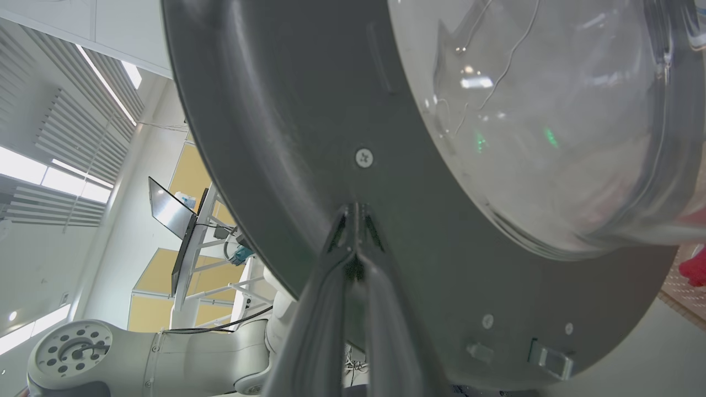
> Estimate depth: the point at 41,149. (Unit: feet)
8.1ft
> From this vantage point, how far off is the point at 629,361 (feet)?
1.4ft
> how far the point at 629,361 from the point at 41,149
(Unit: feet)
13.2ft
